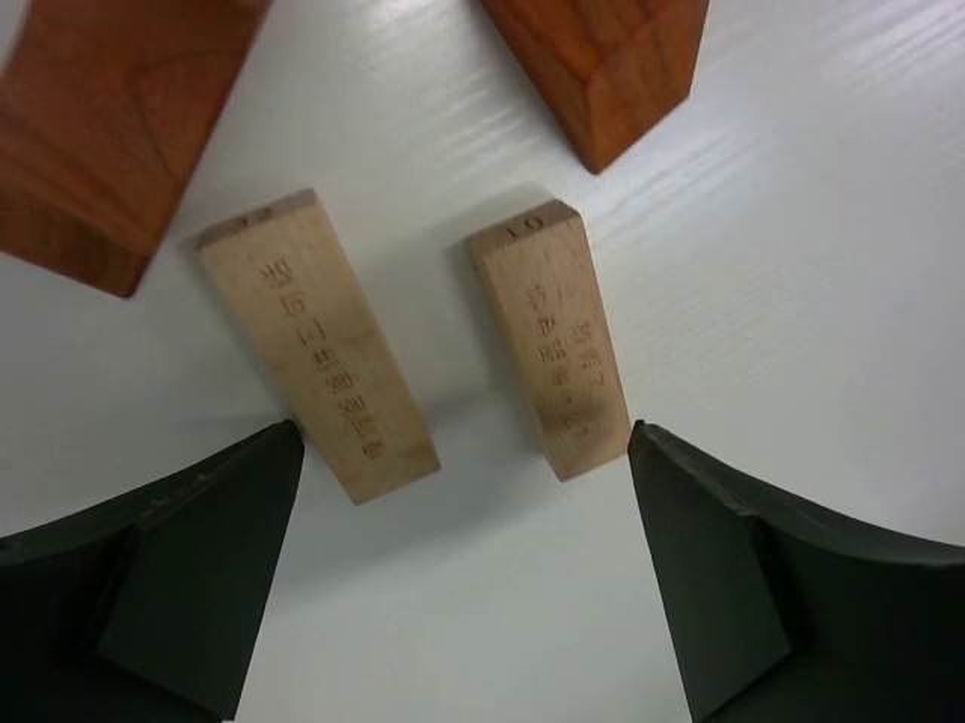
fingertip plane to the reddish-brown notched block at <611, 64> (inches):
1
the reddish-brown notched block at <611, 64> offset from gripper (L/R) (inches):
right 1
